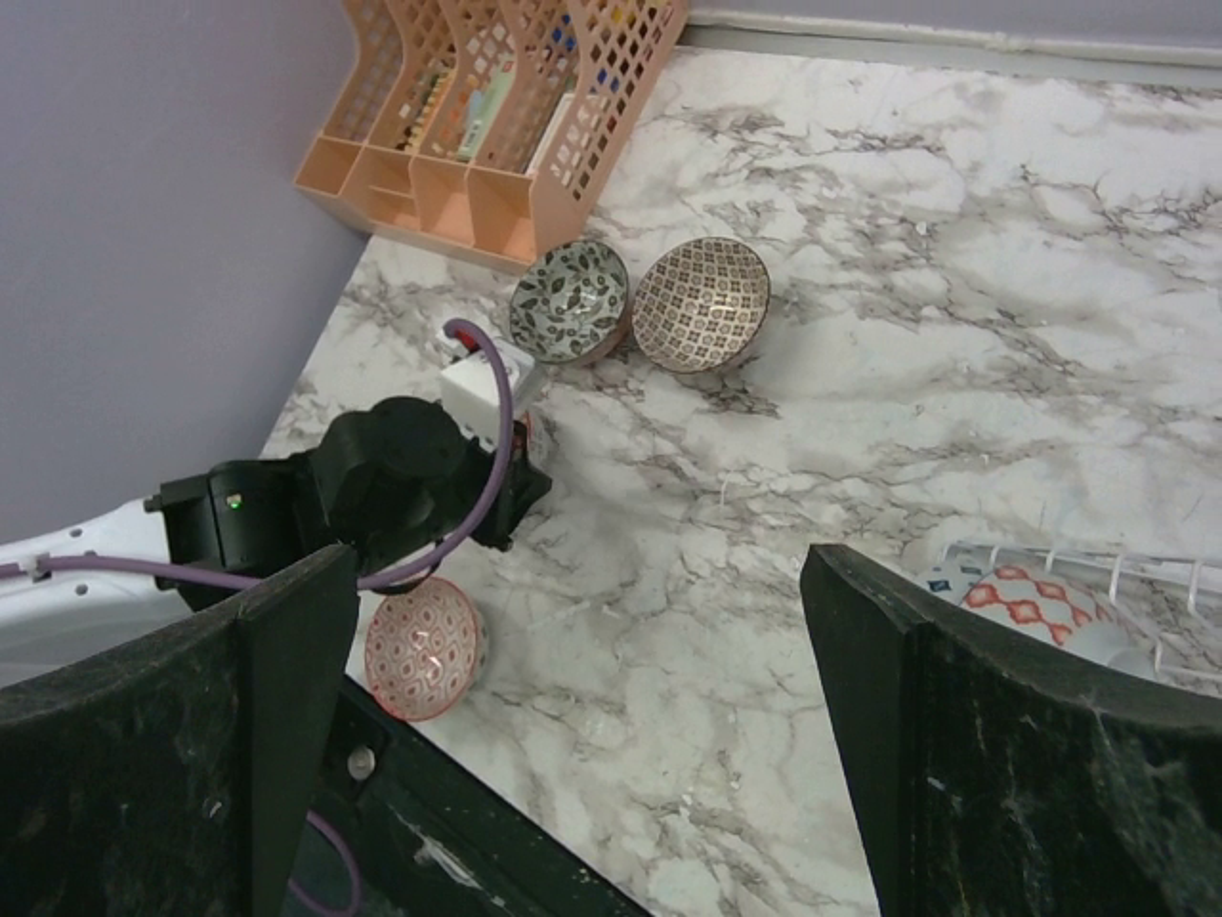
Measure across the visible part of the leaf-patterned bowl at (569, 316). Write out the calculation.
Actual size ~ 10.5 cm
Opposite edges: (566, 246), (572, 362)
Size in the image = sqrt((572 - 566)**2 + (362 - 246)**2) = 116 px
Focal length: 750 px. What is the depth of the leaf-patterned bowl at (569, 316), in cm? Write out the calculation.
Depth = focal length * actual size / size in the image = 750 * 10.5 / 116 = 67.9 cm
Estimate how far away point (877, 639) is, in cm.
10.9
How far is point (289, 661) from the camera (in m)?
0.12
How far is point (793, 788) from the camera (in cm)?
52.2
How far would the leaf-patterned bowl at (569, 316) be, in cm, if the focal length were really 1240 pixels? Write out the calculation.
Depth = focal length * actual size / size in the image = 1240 * 10.5 / 116 = 112.2 cm
